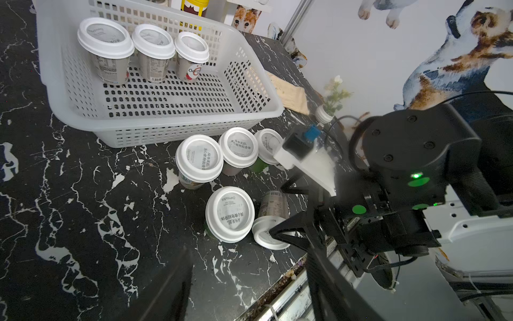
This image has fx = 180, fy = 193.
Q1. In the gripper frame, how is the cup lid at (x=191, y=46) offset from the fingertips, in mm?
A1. Left: 127 millimetres, up: 112 millimetres and forward: 380 millimetres.

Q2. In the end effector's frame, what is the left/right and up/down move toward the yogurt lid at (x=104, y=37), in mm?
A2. Left: 234 millimetres and up: 118 millimetres.

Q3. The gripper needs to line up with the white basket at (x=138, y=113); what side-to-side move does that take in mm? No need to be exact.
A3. Left: 208 millimetres.

